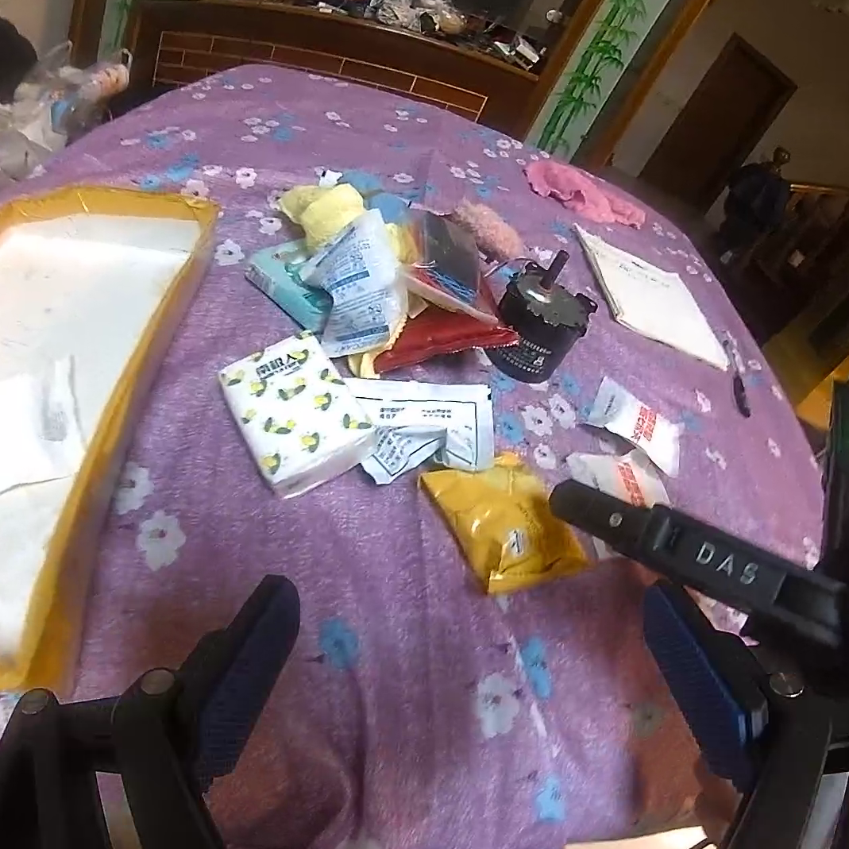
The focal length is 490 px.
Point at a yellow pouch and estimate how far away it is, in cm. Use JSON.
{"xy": [501, 525], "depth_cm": 21.7}
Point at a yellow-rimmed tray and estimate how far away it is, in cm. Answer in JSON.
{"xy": [157, 342], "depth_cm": 19.3}
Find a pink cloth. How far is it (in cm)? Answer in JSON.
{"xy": [581, 187], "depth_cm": 62.2}
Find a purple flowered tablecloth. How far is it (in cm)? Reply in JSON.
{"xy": [399, 660], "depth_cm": 18.3}
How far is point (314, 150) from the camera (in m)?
0.439
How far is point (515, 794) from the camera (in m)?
0.156
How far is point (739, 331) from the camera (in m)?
0.605
